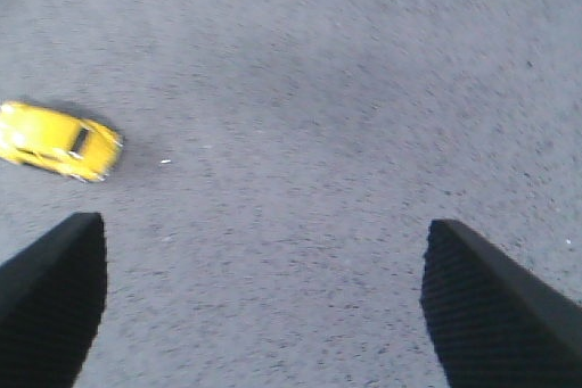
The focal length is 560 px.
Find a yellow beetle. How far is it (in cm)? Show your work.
Location: (55, 140)
Edges: (45, 167), (59, 111)
Apparent size = √((59 - 45)² + (167 - 111)²) = 58 px
Physical size ≈ 4.2 cm
Depth = focal length × physical size / apparent size = 560 × 4.2 / 58 = 40.6 cm
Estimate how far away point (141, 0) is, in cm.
52.1
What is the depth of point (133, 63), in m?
0.495
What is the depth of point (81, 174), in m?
0.416
